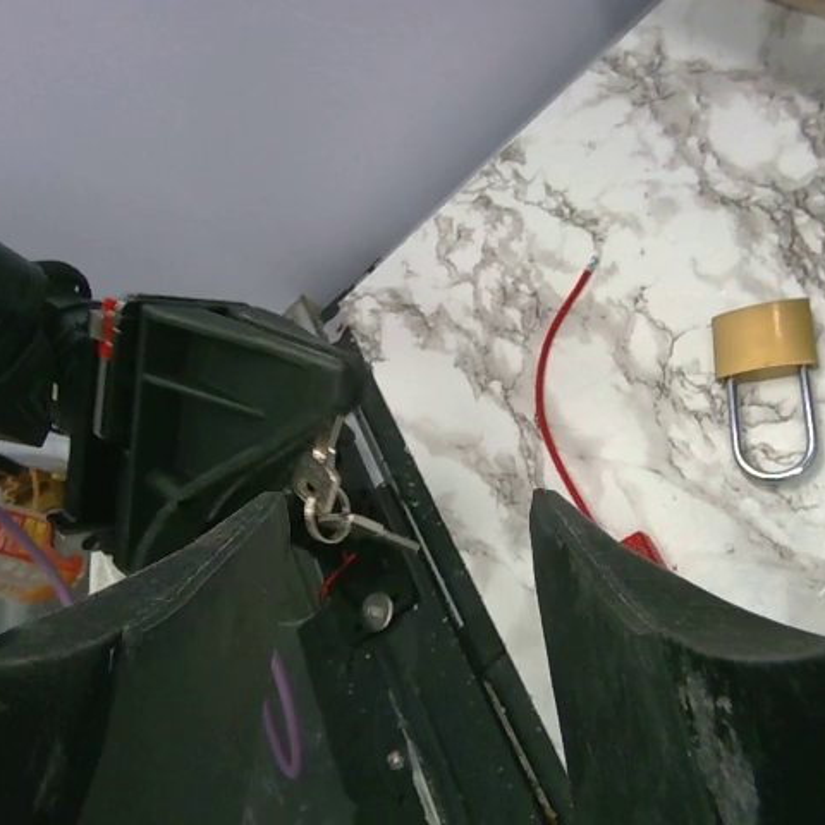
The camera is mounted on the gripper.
Is the brass padlock to your left, gripper-wise?
nope
how far do I still have to push forward to be even with the brass padlock
Spell it out.
twenty-one centimetres
